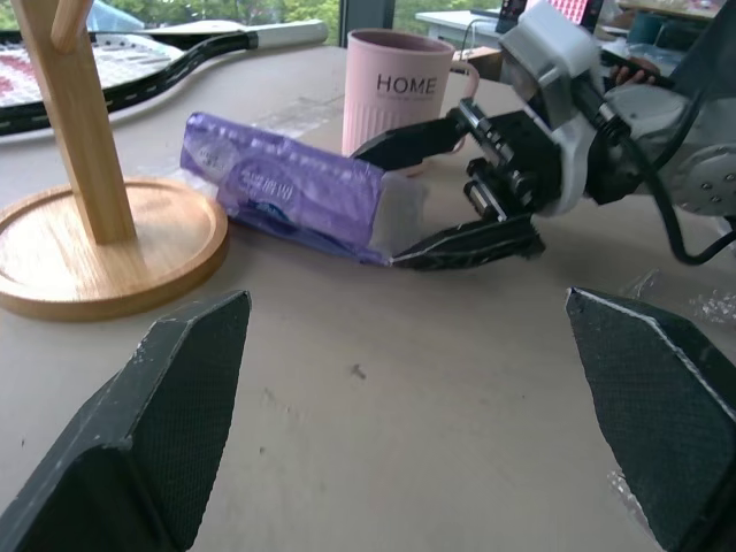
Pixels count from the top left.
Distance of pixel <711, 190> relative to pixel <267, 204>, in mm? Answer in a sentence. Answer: The Euclidean distance from pixel <267, 204> to pixel <711, 190> measures 249 mm.
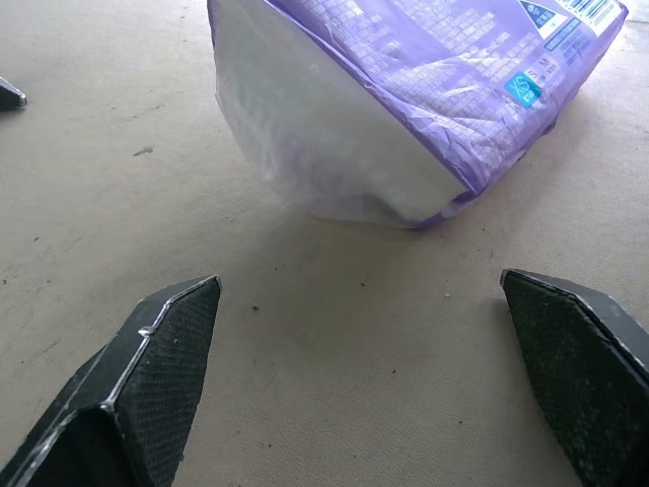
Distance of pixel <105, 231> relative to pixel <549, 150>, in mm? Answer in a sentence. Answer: The Euclidean distance from pixel <549, 150> to pixel <105, 231> measures 148 mm.
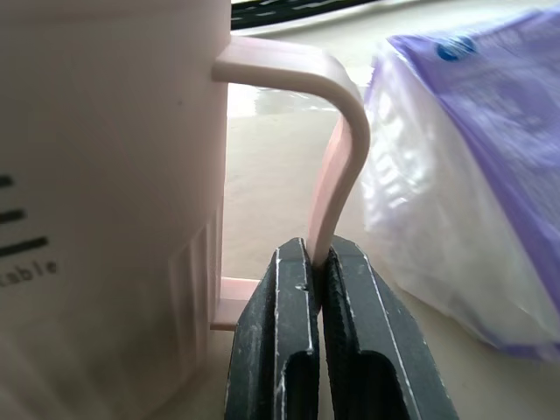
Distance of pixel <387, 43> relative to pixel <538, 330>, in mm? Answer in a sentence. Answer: The Euclidean distance from pixel <538, 330> to pixel <387, 43> measures 92 mm.
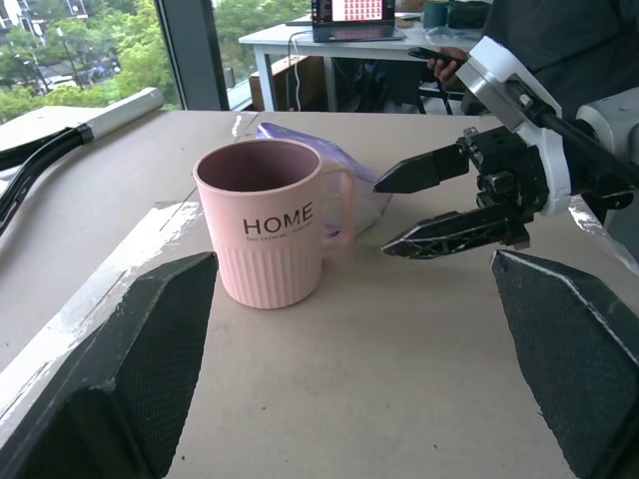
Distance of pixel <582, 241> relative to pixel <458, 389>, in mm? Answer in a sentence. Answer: The Euclidean distance from pixel <458, 389> to pixel <582, 241> measures 192 mm.
